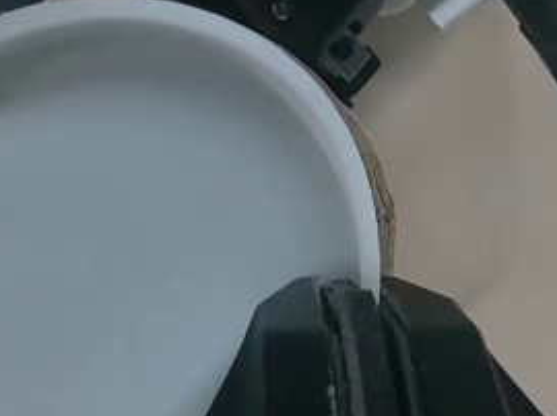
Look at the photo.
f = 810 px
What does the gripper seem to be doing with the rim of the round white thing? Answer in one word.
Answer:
Grasping
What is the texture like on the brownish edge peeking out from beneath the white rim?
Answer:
Rough and bark-like
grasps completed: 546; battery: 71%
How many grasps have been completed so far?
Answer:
546 grasps
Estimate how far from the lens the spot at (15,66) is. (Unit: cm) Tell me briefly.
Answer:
Maybe 9.3 cm.
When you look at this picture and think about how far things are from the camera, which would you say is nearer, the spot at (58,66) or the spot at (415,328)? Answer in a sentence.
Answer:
It looks like the spot at (415,328) is nearer.
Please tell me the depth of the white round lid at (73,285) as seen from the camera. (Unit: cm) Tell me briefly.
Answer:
Roughly 10.2 cm from the viewpoint.
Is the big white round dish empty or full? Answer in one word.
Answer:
Empty
